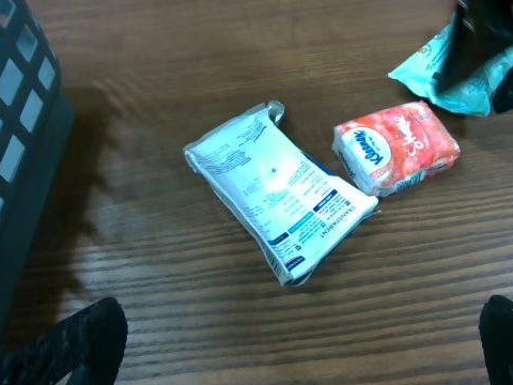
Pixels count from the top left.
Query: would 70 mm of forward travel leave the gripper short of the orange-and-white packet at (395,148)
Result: yes
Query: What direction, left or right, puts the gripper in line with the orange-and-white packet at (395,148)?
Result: Hmm, right.
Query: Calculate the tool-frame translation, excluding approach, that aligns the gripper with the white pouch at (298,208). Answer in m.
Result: Shift 0.004 m to the left and 0.029 m down.
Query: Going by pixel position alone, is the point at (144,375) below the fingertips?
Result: Yes.
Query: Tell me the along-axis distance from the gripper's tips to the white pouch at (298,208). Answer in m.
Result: About 0.116 m, forward only.
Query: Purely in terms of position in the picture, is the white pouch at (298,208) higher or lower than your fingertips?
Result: In the picture, the white pouch at (298,208) appears higher than the fingertips.
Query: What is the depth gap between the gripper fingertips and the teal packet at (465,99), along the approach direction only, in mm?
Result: About 204 mm along the axis.
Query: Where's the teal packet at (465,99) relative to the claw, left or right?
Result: Easy: right.
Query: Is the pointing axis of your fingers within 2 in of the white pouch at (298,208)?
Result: yes
